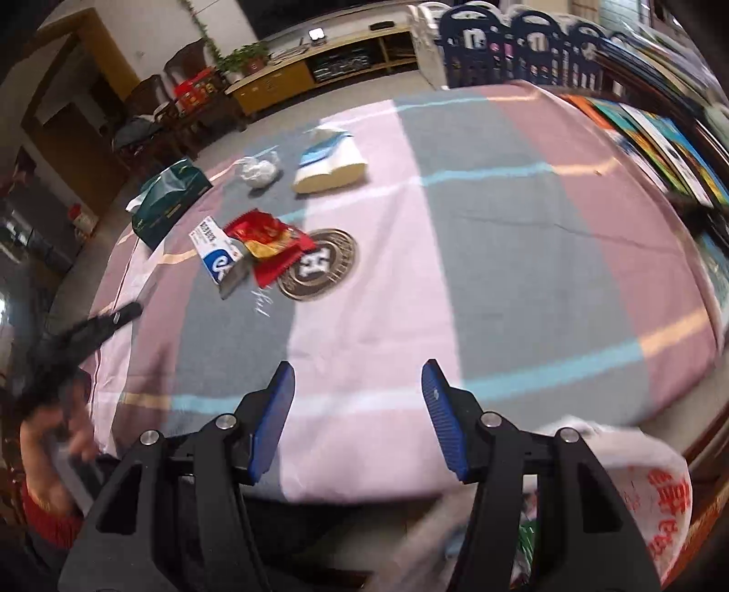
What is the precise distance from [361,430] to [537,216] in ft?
0.758

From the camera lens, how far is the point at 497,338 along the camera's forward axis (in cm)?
17.6

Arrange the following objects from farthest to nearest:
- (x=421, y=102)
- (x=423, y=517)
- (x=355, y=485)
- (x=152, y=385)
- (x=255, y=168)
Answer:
(x=421, y=102) > (x=255, y=168) > (x=152, y=385) > (x=355, y=485) > (x=423, y=517)

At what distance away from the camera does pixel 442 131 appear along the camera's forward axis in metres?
0.308

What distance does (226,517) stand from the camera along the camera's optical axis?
4.2 centimetres

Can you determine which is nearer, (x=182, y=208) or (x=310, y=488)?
(x=310, y=488)

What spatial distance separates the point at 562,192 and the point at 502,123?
148 millimetres

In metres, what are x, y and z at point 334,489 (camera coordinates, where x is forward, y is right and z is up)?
(0.156, -0.018, -0.131)

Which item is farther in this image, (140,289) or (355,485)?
(140,289)

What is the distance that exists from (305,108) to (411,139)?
73.10 inches

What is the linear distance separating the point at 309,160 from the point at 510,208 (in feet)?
0.768

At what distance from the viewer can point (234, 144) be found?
5.715 ft

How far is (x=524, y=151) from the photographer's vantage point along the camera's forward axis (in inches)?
9.97

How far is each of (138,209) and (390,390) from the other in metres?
0.479

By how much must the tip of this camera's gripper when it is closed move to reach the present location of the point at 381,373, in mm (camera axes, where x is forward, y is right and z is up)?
(59, 13, -17)

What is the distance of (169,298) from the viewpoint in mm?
304

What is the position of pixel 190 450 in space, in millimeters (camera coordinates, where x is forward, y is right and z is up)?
(64, -51, -47)

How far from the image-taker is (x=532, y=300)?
0.179 meters

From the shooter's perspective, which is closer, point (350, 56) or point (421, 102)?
point (421, 102)

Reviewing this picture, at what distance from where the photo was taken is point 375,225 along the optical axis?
256 millimetres

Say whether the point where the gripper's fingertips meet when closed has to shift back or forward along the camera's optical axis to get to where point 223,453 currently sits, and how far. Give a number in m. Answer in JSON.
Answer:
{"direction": "back", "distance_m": 0.068}

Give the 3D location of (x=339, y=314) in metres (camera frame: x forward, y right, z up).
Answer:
(0.221, -0.017, -0.015)

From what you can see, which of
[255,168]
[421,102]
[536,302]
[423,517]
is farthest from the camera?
[421,102]

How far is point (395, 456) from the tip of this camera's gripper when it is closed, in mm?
75

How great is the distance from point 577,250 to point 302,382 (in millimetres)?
250

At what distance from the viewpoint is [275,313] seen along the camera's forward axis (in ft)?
0.787

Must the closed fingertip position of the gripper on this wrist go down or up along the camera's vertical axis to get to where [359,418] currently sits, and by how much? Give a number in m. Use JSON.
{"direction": "down", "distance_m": 0.046}
